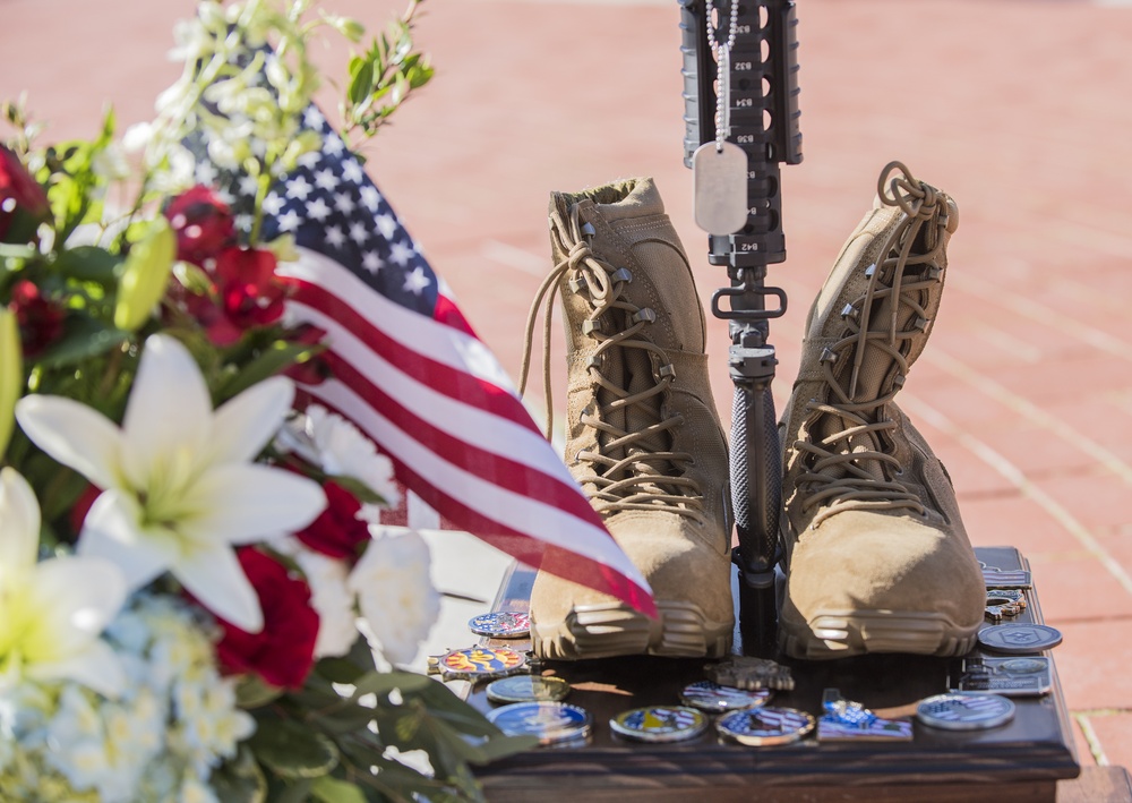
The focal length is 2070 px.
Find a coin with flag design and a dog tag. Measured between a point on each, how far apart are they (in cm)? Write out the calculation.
Coin with flag design: at (765, 726), depth ≈ 98.6 cm
Dog tag: at (720, 187), depth ≈ 106.5 cm
Offset across the image ≈ 26.6 cm
Depth offset = 106.5 - 98.6 = 7.9 cm
Distance = √(offset across the image² + depth offset²) = √(26.6² + 7.9²) = 27.7 cm
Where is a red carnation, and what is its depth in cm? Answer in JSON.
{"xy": [279, 629], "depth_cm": 83.2}
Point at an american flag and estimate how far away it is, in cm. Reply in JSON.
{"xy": [425, 375], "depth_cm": 98.2}
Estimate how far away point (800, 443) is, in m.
1.143
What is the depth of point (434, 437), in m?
0.989
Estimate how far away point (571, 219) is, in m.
1.130
